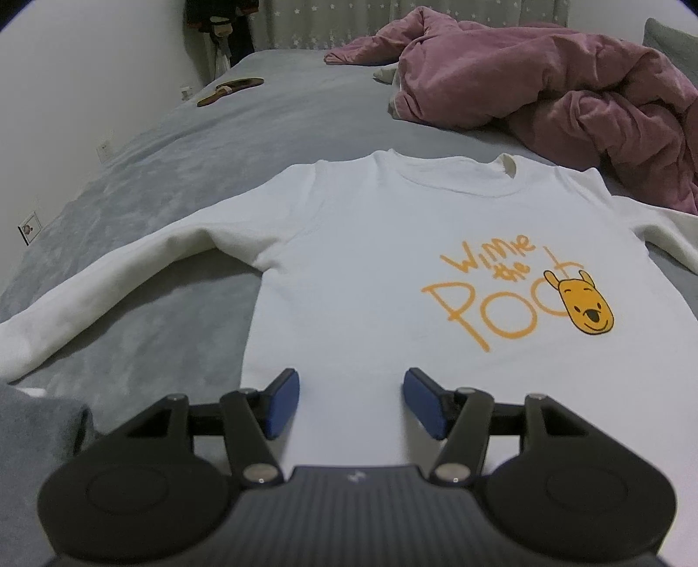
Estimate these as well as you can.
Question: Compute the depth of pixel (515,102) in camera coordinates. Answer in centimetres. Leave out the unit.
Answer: 33.9

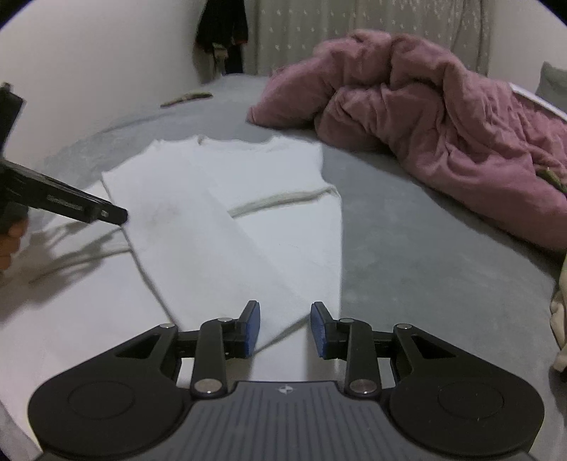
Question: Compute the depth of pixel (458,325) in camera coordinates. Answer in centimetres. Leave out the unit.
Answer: 16.6

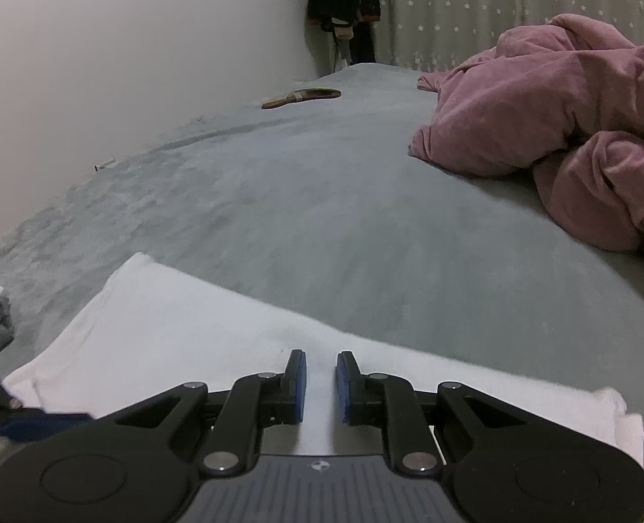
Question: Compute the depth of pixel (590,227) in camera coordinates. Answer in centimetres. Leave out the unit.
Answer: 24.1

